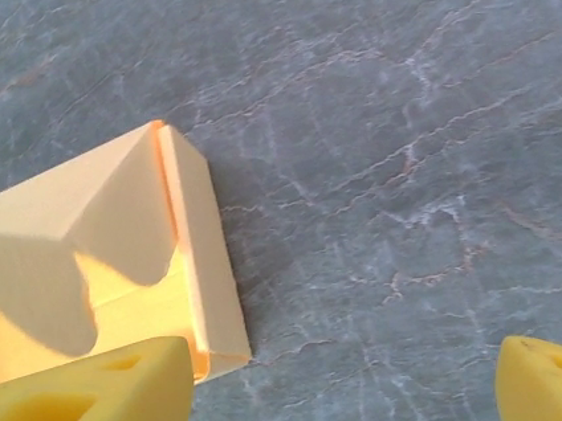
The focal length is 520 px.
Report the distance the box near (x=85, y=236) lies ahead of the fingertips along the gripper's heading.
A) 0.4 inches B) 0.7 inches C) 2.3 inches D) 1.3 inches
C)
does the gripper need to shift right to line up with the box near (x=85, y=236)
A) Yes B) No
B)
